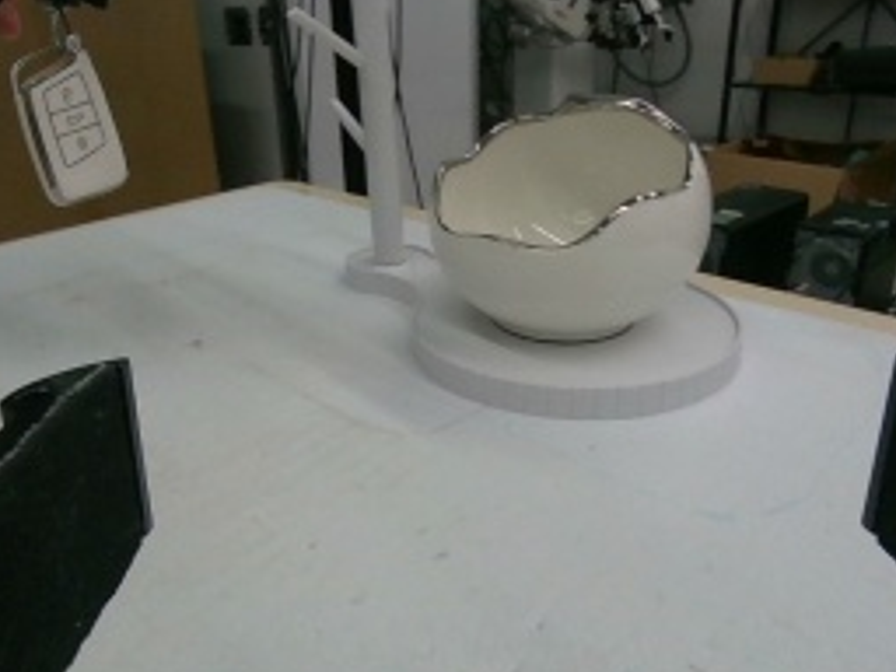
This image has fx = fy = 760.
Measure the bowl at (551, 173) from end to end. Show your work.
Real size ~ 12.5 cm
Endpoints: (441, 271), (705, 177)
Apparent size = sqrt((705 - 441)**2 + (271 - 177)**2) = 280 px
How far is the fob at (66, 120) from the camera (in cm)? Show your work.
Real size ~ 6.1 cm
Endpoints: (44, 55), (91, 195)
Apparent size = sqrt((91 - 44)**2 + (195 - 55)**2) = 148 px
Depth = focal length * real size / apparent size = 760 * 6.1 / 148 = 31.3 cm
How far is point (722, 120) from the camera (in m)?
2.835
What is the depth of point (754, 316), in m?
0.418
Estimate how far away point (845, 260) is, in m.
1.561
